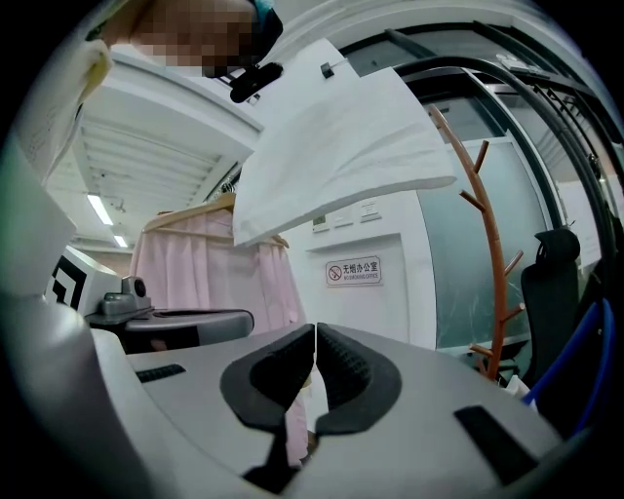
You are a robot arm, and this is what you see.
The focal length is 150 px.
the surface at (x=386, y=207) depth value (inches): 20
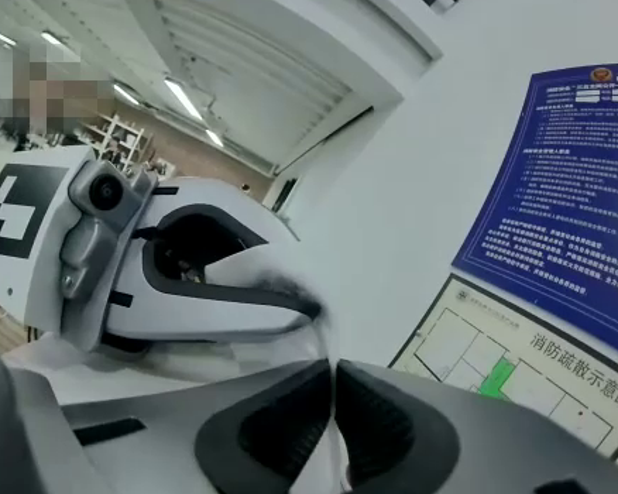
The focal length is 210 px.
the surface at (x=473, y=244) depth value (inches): 11
